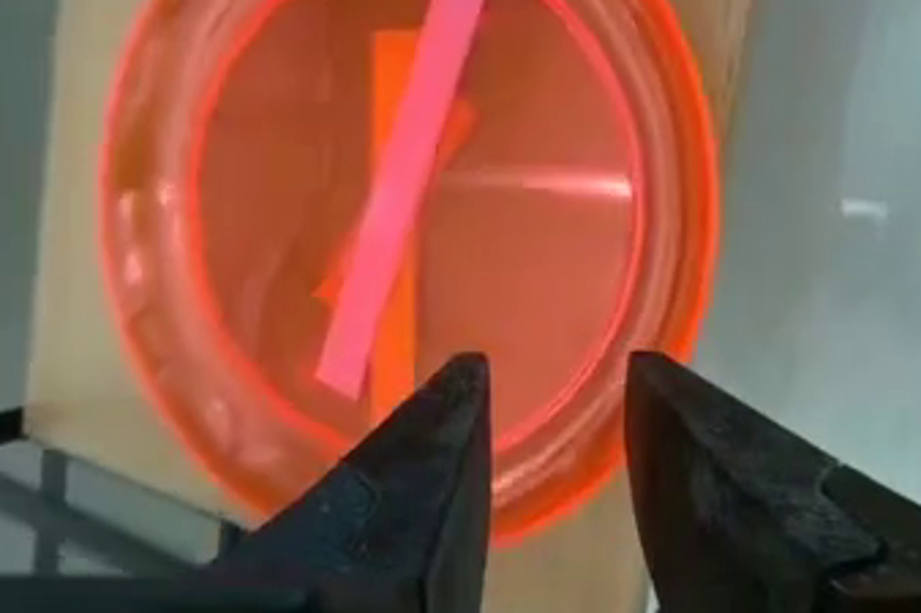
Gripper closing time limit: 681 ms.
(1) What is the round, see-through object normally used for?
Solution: Holding or serving food
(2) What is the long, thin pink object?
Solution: It is a flat pink strip.
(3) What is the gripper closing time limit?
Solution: The gripper closing time limit is 681 ms.
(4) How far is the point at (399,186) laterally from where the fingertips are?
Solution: Left by 3.1 centimeters
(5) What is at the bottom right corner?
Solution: It is a black gripper finger.
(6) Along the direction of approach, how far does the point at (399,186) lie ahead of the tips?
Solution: 10.0 centimeters
